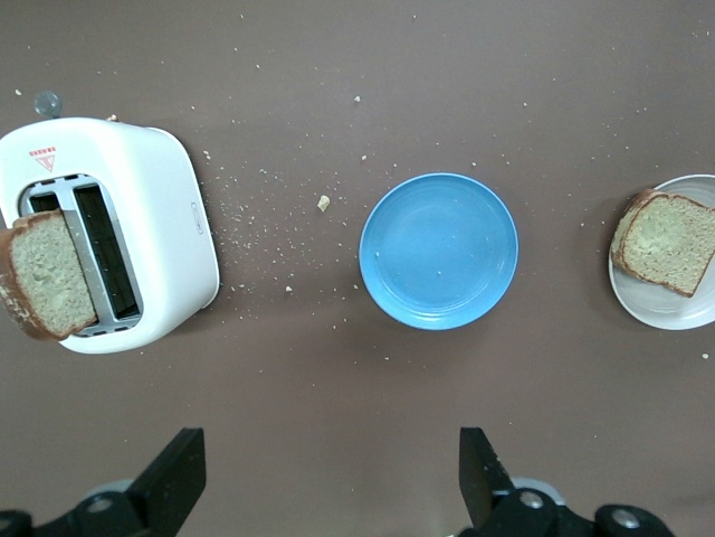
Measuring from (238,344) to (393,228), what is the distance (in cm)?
26.3

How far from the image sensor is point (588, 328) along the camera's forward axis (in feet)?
1.917

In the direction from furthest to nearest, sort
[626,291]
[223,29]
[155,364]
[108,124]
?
1. [155,364]
2. [626,291]
3. [223,29]
4. [108,124]

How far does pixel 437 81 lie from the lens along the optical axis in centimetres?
51.7

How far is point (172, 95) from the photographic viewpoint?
1.711 feet

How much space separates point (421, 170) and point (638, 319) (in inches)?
13.58

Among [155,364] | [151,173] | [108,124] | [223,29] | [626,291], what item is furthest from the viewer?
[155,364]

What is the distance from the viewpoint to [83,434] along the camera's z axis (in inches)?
24.58

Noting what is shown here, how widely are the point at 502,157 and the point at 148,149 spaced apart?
40.3 cm

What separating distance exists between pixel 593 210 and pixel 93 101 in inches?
25.13

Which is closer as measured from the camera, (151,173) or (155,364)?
(151,173)

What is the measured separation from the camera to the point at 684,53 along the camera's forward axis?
1.672 feet

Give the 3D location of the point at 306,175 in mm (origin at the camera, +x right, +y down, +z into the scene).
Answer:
(-68, -123, 542)

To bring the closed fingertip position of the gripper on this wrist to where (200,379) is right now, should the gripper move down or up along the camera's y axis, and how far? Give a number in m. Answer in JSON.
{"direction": "down", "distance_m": 0.087}

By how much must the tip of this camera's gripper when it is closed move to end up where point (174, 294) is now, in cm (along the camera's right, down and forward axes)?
(-17.6, -4.1, 26.6)

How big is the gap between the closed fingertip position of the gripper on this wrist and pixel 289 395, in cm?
46.6

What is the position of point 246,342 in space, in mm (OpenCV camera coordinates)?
(-157, 95, 591)

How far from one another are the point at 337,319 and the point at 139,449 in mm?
356

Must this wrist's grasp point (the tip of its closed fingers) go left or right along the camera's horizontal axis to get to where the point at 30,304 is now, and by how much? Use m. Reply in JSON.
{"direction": "left", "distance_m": 0.255}

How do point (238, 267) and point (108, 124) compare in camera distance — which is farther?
point (238, 267)

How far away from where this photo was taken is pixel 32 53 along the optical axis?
0.512m

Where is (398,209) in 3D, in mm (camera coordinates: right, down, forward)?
(46, -79, 539)

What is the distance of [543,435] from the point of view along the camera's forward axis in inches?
24.39

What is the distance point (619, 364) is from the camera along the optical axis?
23.44 inches

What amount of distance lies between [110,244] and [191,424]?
31.1cm

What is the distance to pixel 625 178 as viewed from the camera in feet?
1.777

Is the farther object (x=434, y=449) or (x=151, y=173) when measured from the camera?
(x=434, y=449)
